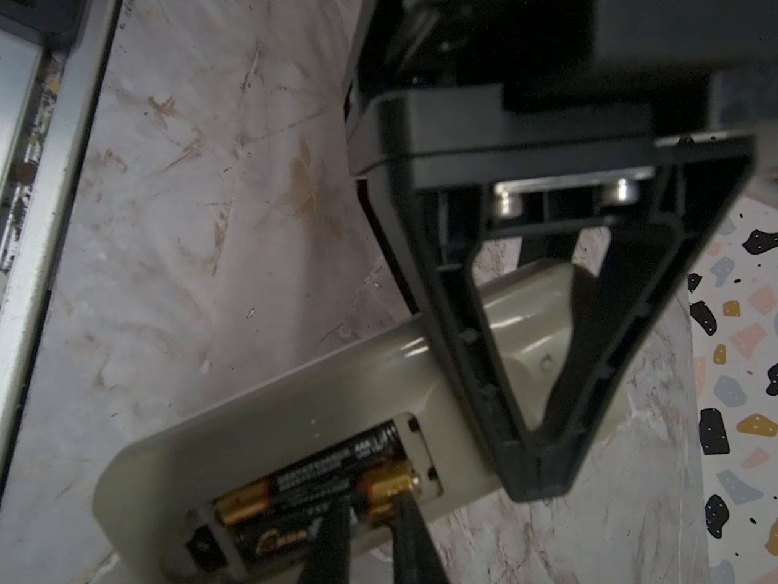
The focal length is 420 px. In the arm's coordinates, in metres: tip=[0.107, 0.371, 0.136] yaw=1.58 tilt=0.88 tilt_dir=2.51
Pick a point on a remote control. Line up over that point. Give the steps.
Remote control: pixel (303, 390)
Spot straight below the gripper: (364, 518)
Gap right in the image ≈ -0.015 m
Gap up in the image ≈ 0.027 m
Image right, in the arm's axes = (cos(yaw), sin(yaw)) = (cos(1.58), sin(1.58)) = (-0.009, 1.000)
Image up, in the arm's axes = (-sin(yaw), cos(yaw)) = (-1.000, -0.009)
Move = gap right × image right + gap up × image up = -0.015 × (-0.009, 1.000) + 0.027 × (-1.000, -0.009) = (-0.027, -0.015) m
New position = tip + move = (0.107, 0.371) + (-0.027, -0.015) = (0.080, 0.356) m
Distance to move = √((-0.027)² + (-0.015)²) = 0.031 m
Lined up before the move (within 0.02 m)? 0.031 ≥ 0.02, so no
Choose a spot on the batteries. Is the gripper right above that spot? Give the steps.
Batteries: pixel (315, 468)
Spot straight below the gripper: (364, 518)
Gap right in the image ≈ -0.010 m
Gap up in the image ≈ 0.011 m
Image right, in the arm's axes = (cos(yaw), sin(yaw)) = (cos(1.58), sin(1.58)) = (-0.009, 1.000)
Image up, in the arm's axes = (-sin(yaw), cos(yaw)) = (-1.000, -0.009)
Move = gap right × image right + gap up × image up = -0.010 × (-0.009, 1.000) + 0.011 × (-1.000, -0.009) = (-0.011, -0.010) m
New position = tip + move = (0.107, 0.371) + (-0.011, -0.010) = (0.096, 0.361) m
Distance to move = √((-0.011)² + (-0.010)²) = 0.015 m
Lined up (within 0.02 m)? 0.015 < 0.02, so yes
